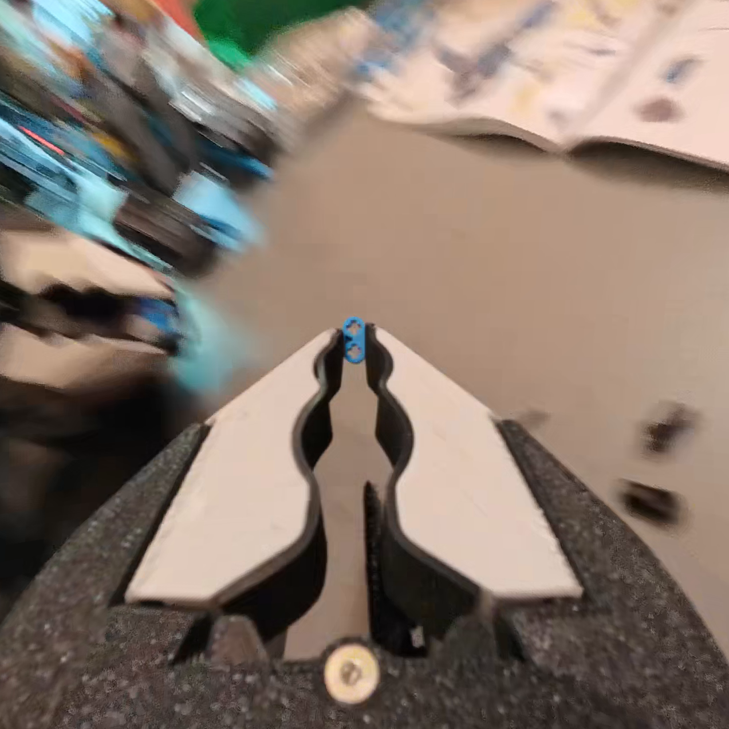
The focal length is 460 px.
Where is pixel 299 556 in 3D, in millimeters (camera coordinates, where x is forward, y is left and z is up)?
(68, 10, -29)

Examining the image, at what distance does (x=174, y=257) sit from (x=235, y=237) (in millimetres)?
56

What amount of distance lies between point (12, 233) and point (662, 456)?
0.29m

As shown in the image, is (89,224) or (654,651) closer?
(654,651)

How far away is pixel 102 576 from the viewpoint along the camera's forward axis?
0.210 ft

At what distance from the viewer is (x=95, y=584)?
0.207 feet

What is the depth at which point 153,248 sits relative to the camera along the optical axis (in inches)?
16.13

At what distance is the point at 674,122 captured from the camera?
192mm

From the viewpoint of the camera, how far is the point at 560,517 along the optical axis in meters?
0.07

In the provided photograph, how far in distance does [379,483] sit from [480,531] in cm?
13.4

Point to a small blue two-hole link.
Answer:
(353,339)

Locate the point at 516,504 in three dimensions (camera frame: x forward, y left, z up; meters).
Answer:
(0.076, -0.025, -0.024)

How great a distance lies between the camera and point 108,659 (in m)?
0.06

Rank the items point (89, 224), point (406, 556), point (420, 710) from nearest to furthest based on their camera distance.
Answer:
point (420, 710) < point (406, 556) < point (89, 224)

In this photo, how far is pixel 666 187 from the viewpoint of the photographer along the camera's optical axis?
19.5 centimetres

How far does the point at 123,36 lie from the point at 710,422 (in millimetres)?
433

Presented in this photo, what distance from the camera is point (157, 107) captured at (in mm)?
368
